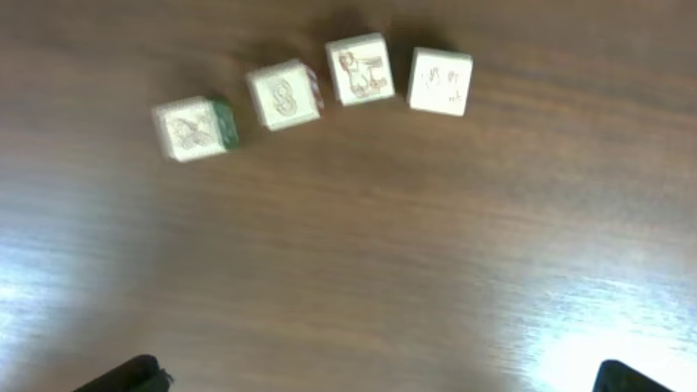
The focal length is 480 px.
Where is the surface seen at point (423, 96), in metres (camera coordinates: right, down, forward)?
(0.041, -0.054, 0.261)

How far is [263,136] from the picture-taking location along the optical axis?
0.306 m

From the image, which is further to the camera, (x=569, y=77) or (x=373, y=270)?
(x=373, y=270)

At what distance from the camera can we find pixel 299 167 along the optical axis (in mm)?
308

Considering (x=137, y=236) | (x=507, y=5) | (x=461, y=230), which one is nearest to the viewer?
(x=507, y=5)

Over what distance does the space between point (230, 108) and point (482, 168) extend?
161mm

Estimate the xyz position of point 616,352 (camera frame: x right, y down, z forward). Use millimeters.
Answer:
(182, 106, 310)

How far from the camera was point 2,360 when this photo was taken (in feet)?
1.169

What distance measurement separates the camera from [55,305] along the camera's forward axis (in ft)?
1.126

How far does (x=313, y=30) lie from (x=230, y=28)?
0.165ft

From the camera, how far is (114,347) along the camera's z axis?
345 millimetres

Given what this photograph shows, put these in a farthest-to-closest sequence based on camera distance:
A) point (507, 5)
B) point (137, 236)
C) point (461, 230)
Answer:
point (137, 236), point (461, 230), point (507, 5)

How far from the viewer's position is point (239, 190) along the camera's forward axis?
314mm

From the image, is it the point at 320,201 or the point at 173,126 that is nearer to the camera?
the point at 173,126

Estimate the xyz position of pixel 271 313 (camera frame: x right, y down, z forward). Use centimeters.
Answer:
(-5.2, 8.0, 32.8)

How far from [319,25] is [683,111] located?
226mm

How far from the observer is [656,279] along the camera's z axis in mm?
298

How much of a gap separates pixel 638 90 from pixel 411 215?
0.514 ft

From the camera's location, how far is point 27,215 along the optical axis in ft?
1.089

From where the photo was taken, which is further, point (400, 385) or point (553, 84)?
point (400, 385)

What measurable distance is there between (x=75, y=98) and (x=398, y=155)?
0.682ft

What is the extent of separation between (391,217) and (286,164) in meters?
0.075

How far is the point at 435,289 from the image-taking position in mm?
314
